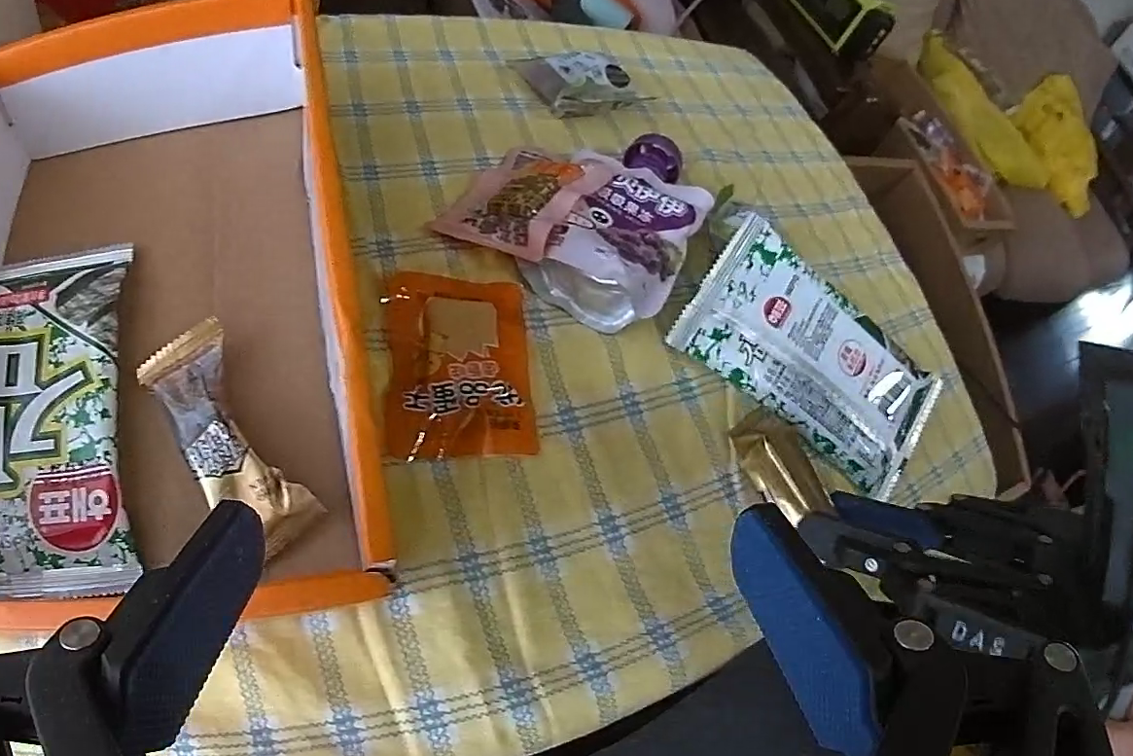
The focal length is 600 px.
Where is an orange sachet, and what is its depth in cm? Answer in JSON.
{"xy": [455, 385], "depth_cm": 22.4}
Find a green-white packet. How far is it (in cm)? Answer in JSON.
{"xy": [47, 414], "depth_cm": 17.7}
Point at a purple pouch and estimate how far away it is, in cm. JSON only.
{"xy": [620, 230], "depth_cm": 26.8}
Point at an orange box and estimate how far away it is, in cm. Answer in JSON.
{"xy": [348, 337], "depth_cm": 15.1}
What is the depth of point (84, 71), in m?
0.21
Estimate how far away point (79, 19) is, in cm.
43.9
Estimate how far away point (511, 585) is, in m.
0.20
